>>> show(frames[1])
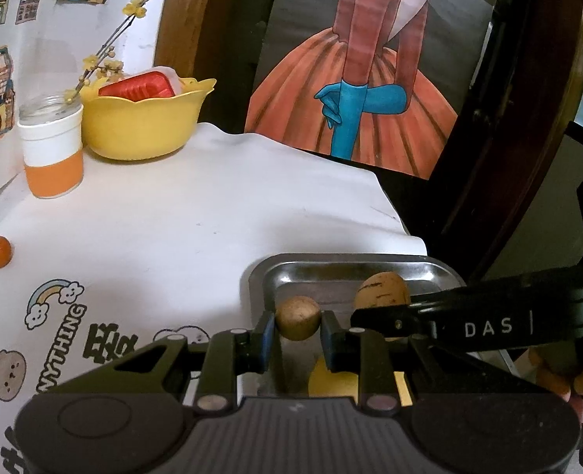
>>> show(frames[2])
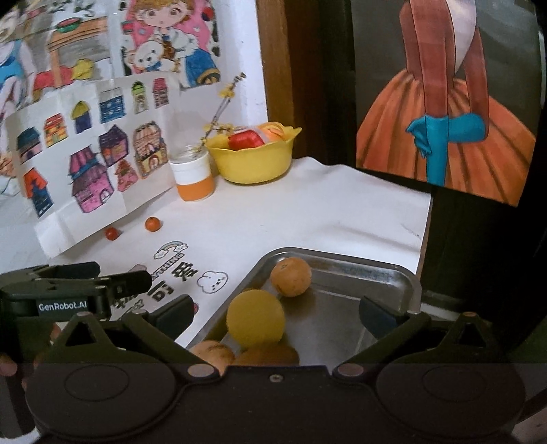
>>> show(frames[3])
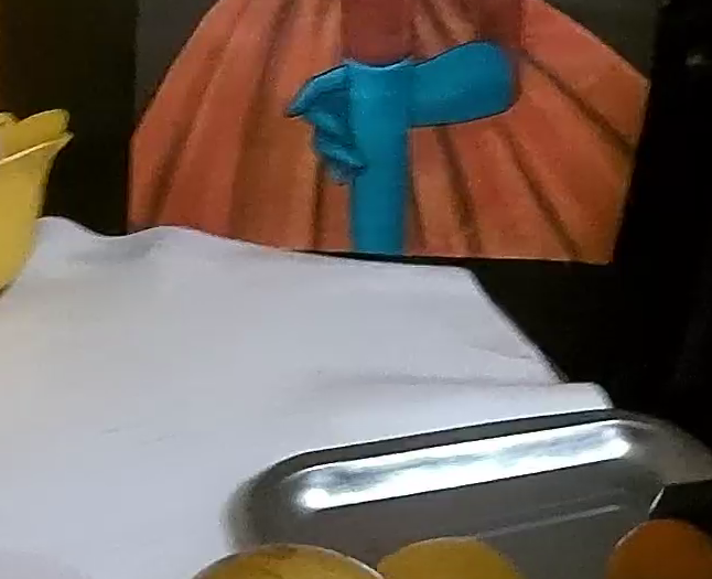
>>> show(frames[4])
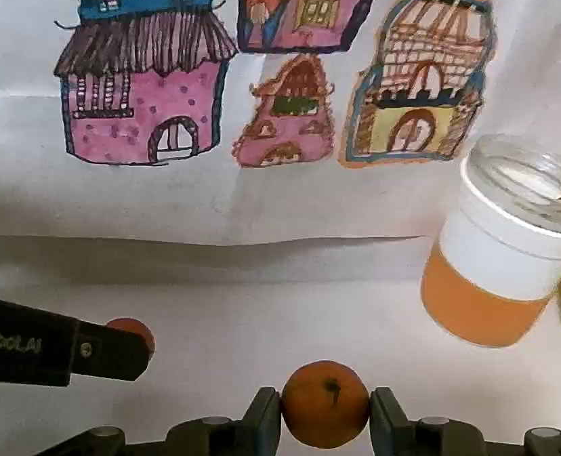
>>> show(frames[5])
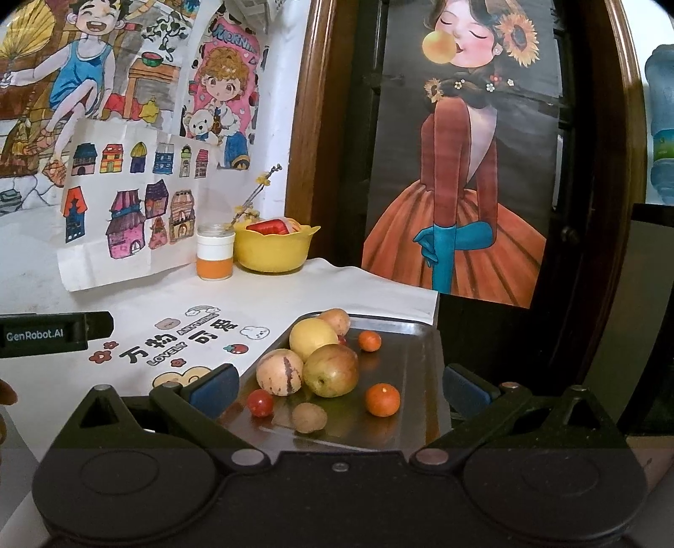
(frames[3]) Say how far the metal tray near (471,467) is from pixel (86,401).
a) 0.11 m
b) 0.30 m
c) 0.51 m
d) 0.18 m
d
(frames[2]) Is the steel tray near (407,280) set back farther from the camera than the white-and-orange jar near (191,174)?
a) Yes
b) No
b
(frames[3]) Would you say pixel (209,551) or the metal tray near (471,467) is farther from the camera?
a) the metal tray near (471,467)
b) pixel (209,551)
a
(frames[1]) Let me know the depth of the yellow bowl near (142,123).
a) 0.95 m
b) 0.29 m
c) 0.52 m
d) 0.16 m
b
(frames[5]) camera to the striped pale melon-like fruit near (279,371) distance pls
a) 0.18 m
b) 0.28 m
b
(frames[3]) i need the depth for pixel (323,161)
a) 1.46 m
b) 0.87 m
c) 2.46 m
b
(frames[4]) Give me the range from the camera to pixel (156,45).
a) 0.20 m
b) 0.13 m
a
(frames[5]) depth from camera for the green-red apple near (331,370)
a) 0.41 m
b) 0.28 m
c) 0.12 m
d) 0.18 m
b
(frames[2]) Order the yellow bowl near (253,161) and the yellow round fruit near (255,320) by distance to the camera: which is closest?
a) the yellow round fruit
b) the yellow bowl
a
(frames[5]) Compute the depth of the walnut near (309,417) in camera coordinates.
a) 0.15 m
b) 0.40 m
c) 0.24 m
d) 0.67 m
c
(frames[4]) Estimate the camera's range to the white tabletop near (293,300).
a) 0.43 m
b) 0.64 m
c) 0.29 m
c
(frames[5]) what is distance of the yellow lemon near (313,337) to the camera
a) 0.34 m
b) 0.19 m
a
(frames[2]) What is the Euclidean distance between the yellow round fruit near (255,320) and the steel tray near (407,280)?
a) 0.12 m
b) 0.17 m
b
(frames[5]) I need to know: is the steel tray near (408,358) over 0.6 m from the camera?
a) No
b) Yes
a
